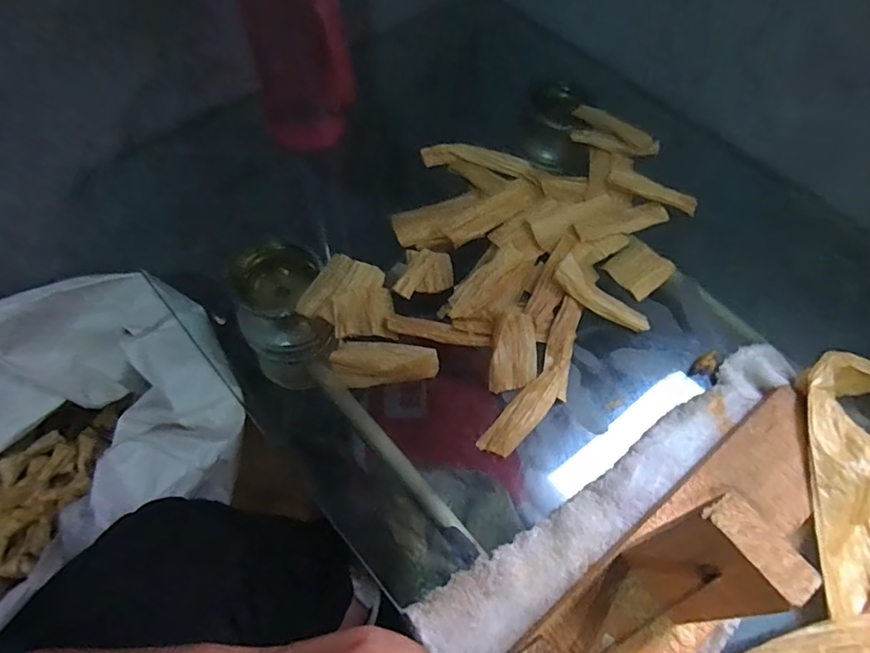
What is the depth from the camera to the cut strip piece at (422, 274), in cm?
39.7
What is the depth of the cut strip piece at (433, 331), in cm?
37.3
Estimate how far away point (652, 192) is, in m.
0.443
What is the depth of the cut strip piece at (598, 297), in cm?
38.4
